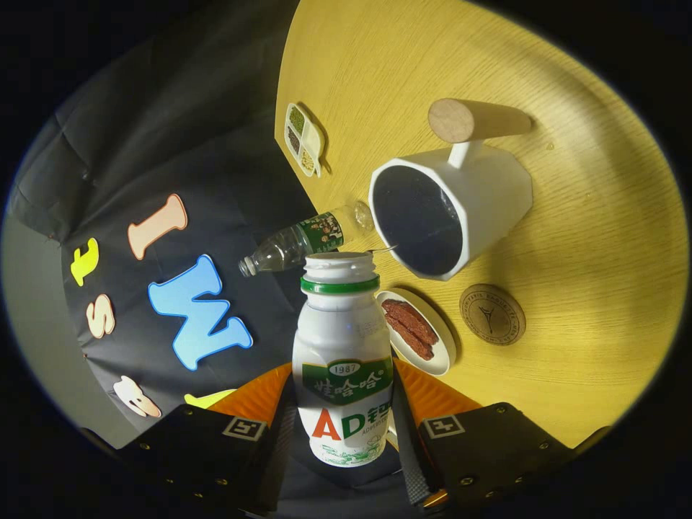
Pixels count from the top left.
**Question:** Please tell me the depth of the snack dish @ 417,331 as seen from the camera.
Options: 328 millimeters | 217 millimeters | 496 millimeters
**Answer:** 328 millimeters

**Question:** Determine the distance from pixel 429,308 to the green collar @ 340,287.
Options: 222 millimeters | 134 millimeters
**Answer:** 222 millimeters

**Question:** How far back from the lens is the round brown coaster @ 492,314?
Options: 98 millimeters | 48 millimeters | 399 millimeters | 198 millimeters
**Answer:** 198 millimeters

**Question:** From the camera's viewpoint, is pixel 197,352 closer in than pixel 477,186?
Options: Yes | No
**Answer:** No

**Question:** closest to cam between pixel 233,111 and pixel 320,305?
Options: pixel 320,305 | pixel 233,111
**Answer:** pixel 320,305

**Question:** Who's farther from the camera here, pixel 429,308 or the green collar @ 340,287?
Options: the green collar @ 340,287 | pixel 429,308
**Answer:** pixel 429,308

**Question:** How far off is pixel 331,189 from the round brown coaster @ 492,314?
Options: 373 millimeters | 195 millimeters
**Answer:** 373 millimeters

**Question:** please estimate depth for pixel 482,349
Options: 235 millimeters | 499 millimeters
**Answer:** 235 millimeters

